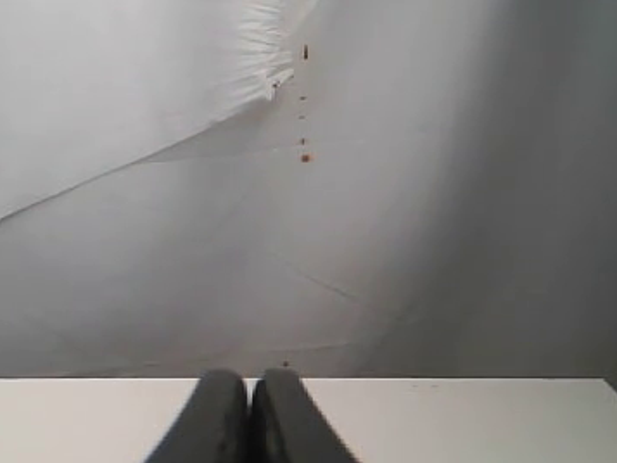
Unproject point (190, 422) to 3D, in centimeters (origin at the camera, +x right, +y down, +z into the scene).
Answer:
(-1.4, 2.2, 9.8)

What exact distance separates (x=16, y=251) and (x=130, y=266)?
0.419 ft

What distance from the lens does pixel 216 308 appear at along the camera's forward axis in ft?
3.176

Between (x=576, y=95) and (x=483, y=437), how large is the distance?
0.469 m

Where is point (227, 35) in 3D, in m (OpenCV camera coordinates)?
(-0.085, -0.204, 0.883)

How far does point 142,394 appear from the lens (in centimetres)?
67.2

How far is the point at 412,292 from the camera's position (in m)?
0.989

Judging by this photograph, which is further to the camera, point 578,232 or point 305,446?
point 578,232

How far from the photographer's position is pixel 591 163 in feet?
3.200

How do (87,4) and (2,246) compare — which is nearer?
(87,4)

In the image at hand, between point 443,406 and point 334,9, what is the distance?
0.441 metres

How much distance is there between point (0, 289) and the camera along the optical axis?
36.95 inches

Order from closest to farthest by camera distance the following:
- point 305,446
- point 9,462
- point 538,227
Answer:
point 305,446
point 9,462
point 538,227

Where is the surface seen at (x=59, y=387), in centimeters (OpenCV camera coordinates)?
(-20.1, 12.7, 67.5)

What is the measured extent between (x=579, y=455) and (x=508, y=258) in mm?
402

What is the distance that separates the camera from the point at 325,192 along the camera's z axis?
952mm

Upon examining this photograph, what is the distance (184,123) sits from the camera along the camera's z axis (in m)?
0.905

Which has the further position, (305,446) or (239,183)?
(239,183)

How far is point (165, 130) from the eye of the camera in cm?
90.5

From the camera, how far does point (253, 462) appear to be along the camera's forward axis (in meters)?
0.101

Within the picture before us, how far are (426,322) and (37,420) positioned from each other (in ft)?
1.664

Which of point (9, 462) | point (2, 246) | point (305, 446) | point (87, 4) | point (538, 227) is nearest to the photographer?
point (305, 446)

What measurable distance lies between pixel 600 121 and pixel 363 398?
46.7cm
